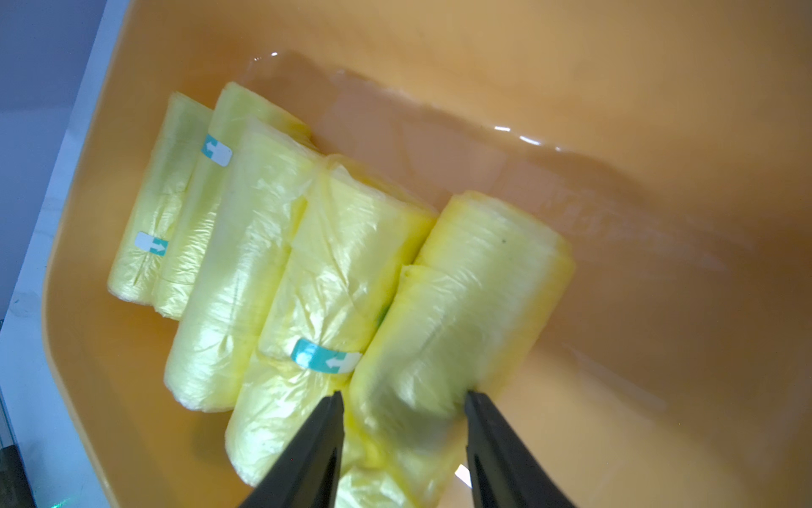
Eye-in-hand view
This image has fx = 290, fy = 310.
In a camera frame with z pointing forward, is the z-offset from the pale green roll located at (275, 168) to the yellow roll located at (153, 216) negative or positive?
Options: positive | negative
positive
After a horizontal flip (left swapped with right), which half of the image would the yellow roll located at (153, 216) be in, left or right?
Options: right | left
right
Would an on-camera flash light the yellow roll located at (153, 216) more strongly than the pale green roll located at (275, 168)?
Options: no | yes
no
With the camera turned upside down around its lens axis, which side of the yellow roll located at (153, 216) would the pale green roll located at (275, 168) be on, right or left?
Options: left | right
left
